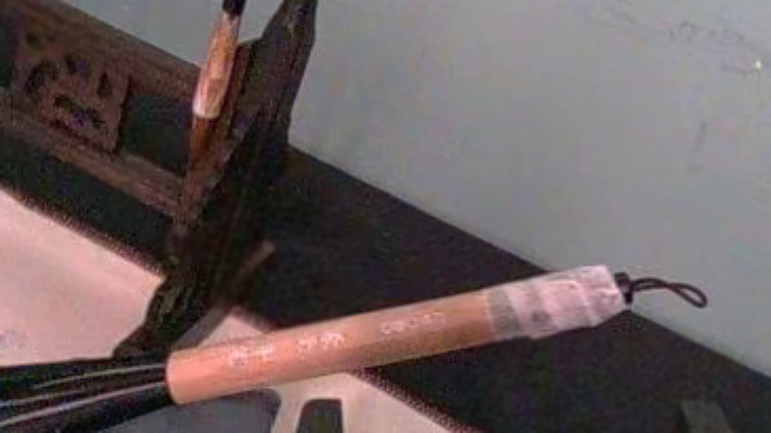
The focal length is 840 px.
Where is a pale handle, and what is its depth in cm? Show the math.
Position in the image: (577, 298)
Endpoints: (167, 383), (618, 290)
Apparent span = sqrt((618 - 167)**2 + (383 - 290)**2) = 460 px
Physical span ~ 11.2 cm
Depth = focal length * physical span / apparent span = 840 * 11.2 / 460 = 20.5 cm
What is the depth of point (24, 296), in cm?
31.4
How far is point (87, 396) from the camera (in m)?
0.199
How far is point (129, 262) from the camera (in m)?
0.350
